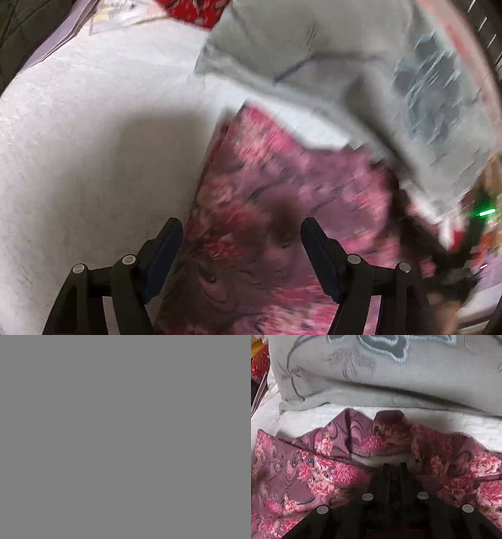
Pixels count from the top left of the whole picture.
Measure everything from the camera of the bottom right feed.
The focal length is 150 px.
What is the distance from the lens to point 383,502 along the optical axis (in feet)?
0.242

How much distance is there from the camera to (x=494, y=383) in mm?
83

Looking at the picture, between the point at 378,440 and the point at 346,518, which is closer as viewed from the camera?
the point at 346,518

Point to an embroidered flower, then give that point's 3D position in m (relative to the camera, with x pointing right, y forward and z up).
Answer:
[384,344], at (0.005, 0.107, 0.079)

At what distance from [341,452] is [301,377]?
0.424ft

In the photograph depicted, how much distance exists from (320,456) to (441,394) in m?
0.125

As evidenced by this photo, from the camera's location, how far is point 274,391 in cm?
41.5

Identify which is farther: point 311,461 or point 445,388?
point 311,461

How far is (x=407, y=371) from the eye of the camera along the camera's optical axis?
112mm

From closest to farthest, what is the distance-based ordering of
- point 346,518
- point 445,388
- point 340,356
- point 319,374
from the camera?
point 346,518 < point 445,388 < point 340,356 < point 319,374

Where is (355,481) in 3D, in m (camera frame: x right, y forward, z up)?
(-0.017, 0.112, -0.035)

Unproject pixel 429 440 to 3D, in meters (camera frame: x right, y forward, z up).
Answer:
(0.039, 0.105, -0.003)

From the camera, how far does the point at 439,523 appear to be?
53mm

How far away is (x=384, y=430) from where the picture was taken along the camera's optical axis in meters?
0.128

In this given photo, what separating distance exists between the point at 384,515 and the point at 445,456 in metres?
0.060

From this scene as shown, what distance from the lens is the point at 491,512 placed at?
0.066 metres

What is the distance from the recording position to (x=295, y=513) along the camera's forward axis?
10.6 centimetres

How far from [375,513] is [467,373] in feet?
0.384
